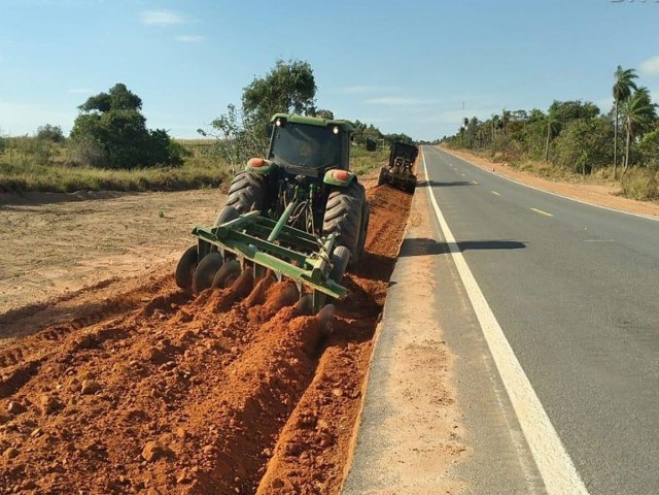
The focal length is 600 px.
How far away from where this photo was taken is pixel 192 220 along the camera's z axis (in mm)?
17375

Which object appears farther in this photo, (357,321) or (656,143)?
(656,143)

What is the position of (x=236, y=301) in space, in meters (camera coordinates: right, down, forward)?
(-1.08, 0.63, 6.96)

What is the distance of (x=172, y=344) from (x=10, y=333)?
6.26ft

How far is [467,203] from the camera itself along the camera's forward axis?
2109 cm

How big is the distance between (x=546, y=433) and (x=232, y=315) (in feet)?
11.8

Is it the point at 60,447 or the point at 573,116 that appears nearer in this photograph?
the point at 60,447

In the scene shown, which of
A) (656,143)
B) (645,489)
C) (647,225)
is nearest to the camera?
(645,489)

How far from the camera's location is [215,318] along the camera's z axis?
630cm

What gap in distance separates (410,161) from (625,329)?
74.9 ft

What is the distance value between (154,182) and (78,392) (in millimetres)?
25352

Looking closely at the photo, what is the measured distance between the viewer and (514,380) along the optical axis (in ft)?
15.2

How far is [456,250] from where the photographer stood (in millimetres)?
11070

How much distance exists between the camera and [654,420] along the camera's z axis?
3965 mm

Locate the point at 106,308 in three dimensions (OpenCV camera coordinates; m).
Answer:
(-2.53, 0.70, 6.80)

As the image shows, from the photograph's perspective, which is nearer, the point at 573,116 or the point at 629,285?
the point at 629,285

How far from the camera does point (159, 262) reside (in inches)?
415

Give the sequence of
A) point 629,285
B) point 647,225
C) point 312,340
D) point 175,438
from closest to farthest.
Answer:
point 175,438
point 312,340
point 629,285
point 647,225

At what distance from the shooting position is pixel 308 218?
9195 millimetres

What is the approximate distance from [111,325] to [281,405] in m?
2.39

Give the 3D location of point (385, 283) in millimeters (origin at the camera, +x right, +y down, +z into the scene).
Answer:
(845, 535, 9031)

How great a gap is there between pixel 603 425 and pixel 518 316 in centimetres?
266

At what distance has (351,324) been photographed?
6711 mm
